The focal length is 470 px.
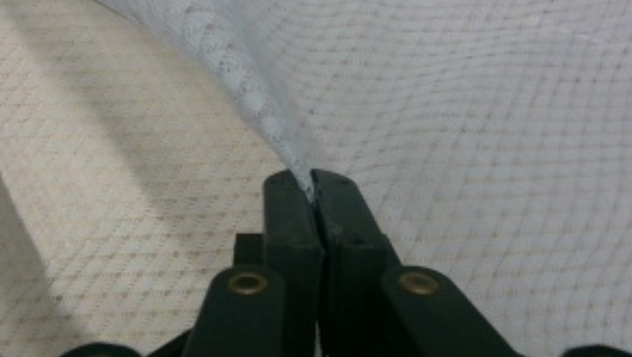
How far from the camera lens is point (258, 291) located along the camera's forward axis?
0.069 meters

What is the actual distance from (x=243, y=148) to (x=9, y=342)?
0.323 ft

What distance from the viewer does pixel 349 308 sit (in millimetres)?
79

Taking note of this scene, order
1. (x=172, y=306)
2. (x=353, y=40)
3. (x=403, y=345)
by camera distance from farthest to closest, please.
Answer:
1. (x=353, y=40)
2. (x=172, y=306)
3. (x=403, y=345)

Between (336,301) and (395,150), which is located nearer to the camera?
(336,301)

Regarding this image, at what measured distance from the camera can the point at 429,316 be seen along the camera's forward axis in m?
0.065

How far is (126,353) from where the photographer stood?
2.25 inches

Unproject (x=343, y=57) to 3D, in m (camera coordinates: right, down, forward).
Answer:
(0.010, -0.047, 0.185)

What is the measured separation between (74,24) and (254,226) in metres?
0.102

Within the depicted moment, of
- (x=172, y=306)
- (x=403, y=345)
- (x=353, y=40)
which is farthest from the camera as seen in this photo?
(x=353, y=40)

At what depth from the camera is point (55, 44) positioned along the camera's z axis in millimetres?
165

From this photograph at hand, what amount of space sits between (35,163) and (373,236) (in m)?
0.130

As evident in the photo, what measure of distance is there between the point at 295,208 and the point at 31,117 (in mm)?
121

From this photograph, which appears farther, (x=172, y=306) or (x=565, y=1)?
(x=565, y=1)

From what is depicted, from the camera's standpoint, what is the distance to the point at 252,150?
0.167 m

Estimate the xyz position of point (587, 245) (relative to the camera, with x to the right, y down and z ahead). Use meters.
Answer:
(0.095, 0.024, 0.177)

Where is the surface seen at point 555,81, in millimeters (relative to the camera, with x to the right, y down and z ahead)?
(92, -38, 194)

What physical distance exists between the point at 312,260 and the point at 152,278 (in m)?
0.090

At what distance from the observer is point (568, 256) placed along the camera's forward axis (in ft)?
0.574

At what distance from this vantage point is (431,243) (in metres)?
0.168

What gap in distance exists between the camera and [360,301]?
0.078 m

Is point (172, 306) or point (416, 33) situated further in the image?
point (416, 33)
